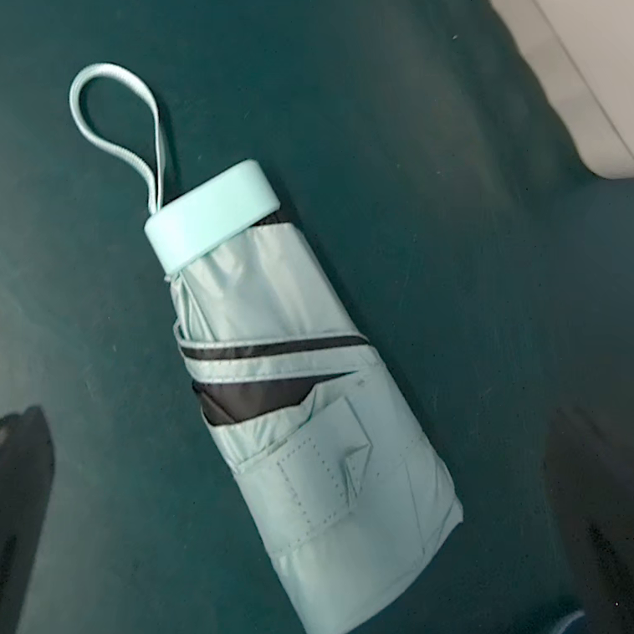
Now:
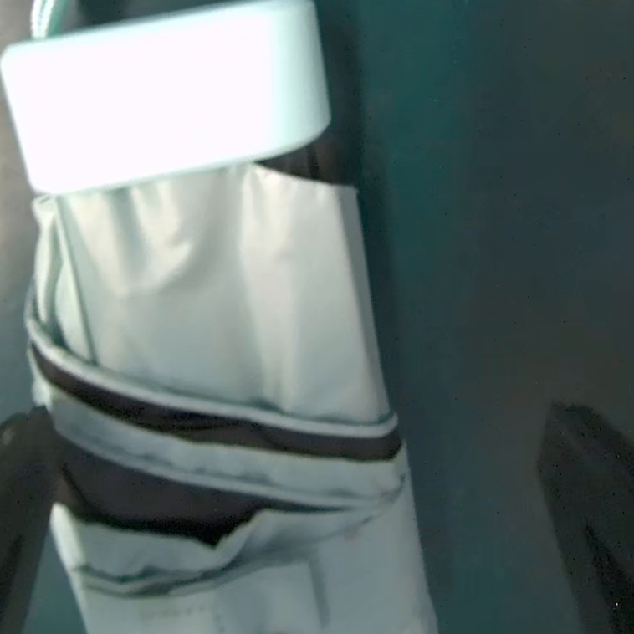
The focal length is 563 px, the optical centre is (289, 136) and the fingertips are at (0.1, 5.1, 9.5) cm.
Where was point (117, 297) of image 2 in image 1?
[219, 300]
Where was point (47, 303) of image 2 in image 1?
[185, 323]
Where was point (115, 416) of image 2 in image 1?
[232, 359]
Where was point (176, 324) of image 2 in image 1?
[246, 306]
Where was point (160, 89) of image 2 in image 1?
[214, 204]
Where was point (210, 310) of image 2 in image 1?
[258, 295]
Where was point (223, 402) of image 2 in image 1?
[278, 337]
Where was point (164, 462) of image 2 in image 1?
[261, 373]
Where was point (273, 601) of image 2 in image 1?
[338, 428]
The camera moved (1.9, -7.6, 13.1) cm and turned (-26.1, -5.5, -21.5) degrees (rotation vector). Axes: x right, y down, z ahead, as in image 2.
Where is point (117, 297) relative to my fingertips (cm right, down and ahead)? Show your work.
In image 1: (219, 300)
Lens distortion: small
Corrected for the turn = (219, 300) rotated by (26.1, 5.5, 21.5) degrees = (268, 18)
Shift in y = 18 − 297 = -279 px
Pixels from centre = 18 − 136 = -118 px
Depth = (focal length × move down − pixels from centre × move ahead) ÷ shift = (563 × (-7.6) − (-118) × 13.1) ÷ (-279) = (-4278.8 − (-1545.8)) ÷ (-279) = -2733 ÷ (-279) = 9.8 cm
Right of the camera ≈ -3.0 cm
Down from the camera ≈ 2.6 cm
Offset = (right, down, depth) − fingertips = (-3.0, 2.6, 9.8) − (0.1, 5.1, 9.5) = (-3.1, -2.5, 0.3) cm
Would the fingertips close on that exact spot? no
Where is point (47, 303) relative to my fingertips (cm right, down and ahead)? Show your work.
In image 1: (185, 323)
Lens distortion: small
Corrected for the turn = (185, 323) rotated by (26.1, 5.5, 21.5) degrees = (231, 26)
Shift in y = 26 − 303 = -277 px
Pixels from centre = 26 − 136 = -110 px
Depth = (focal length × move down − pixels from centre × move ahead) ÷ shift = (563 × (-7.6) − (-110) × 13.1) ÷ (-277) = (-4278.8 − (-1441)) ÷ (-277) = -2837.8 ÷ (-277) = 10.2 cm
Right of the camera ≈ -4.5 cm
Down from the camera ≈ 2.8 cm
Offset = (right, down, depth) − fingertips = (-4.5, 2.8, 10.2) − (0.1, 5.1, 9.5) = (-4.6, -2.3, 0.7) cm
Would the fingertips close on that exact spot? no
